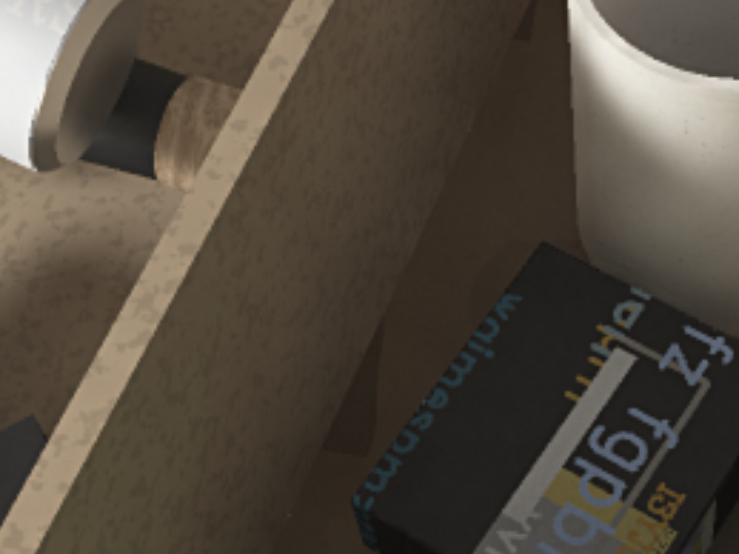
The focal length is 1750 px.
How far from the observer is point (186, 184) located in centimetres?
45.0

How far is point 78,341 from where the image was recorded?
475 millimetres

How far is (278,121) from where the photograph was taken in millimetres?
364

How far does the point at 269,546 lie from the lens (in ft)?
1.43

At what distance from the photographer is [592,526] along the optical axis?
40.3 cm

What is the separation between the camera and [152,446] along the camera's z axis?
350mm

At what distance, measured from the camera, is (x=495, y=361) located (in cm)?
42.9
